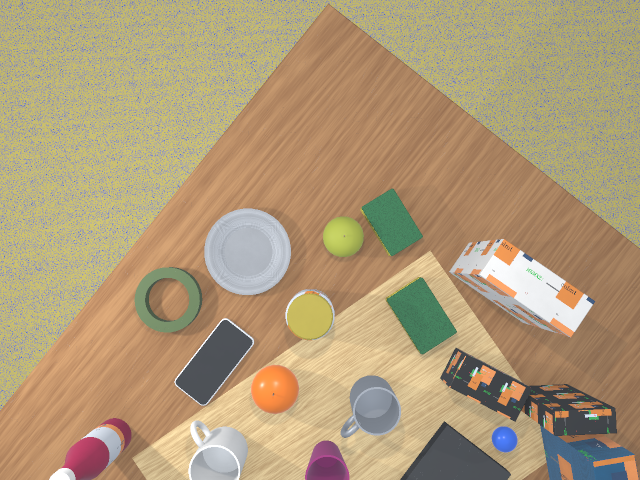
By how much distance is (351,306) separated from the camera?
3.584 ft

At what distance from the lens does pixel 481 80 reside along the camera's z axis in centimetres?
176.1

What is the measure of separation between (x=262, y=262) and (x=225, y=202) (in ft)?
0.410

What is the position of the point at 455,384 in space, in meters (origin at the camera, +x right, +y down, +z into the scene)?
(0.221, 0.235, 1.011)

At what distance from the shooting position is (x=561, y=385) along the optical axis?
3.543 feet

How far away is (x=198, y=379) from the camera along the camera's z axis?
107.9cm

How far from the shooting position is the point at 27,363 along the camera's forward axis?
172.9 cm

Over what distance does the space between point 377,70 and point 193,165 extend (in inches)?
31.30

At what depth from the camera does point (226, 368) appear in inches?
42.52

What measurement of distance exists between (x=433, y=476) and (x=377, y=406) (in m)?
0.148

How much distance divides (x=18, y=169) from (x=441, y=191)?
4.100 ft

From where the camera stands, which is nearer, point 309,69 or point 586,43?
point 309,69

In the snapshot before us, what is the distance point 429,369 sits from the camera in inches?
42.90

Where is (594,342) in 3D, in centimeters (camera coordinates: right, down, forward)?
(48.3, 18.1, 109.3)

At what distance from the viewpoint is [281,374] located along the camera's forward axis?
1026 mm

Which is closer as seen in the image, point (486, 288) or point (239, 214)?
point (486, 288)

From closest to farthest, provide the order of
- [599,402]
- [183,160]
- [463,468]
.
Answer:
[599,402]
[463,468]
[183,160]

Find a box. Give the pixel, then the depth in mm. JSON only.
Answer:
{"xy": [485, 384], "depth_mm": 1011}
